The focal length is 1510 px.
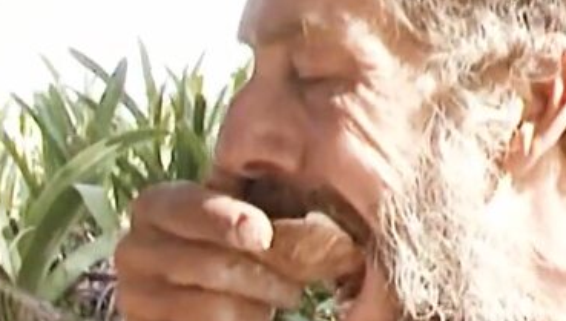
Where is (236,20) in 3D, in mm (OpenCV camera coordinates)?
(-29, -88, 959)

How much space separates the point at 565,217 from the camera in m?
0.94

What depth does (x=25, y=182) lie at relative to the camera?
1.00 m

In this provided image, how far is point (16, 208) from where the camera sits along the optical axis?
3.28 ft

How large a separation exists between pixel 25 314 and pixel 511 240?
0.32 m

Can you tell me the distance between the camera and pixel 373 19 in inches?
35.7

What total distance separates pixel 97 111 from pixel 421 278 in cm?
25

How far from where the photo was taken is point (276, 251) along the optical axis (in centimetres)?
90

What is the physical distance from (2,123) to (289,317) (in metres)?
0.23

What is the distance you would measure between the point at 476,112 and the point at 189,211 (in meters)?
0.18

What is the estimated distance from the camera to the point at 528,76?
3.01ft

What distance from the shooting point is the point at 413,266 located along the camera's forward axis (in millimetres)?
911

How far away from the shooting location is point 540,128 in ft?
3.06

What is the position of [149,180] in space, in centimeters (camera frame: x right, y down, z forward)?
(-8, 1, 96)

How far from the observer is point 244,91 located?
0.94 meters

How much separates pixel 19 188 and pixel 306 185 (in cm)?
20

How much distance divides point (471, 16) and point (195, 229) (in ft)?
0.68

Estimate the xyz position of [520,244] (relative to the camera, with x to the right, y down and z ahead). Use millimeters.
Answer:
(148, 52, 932)
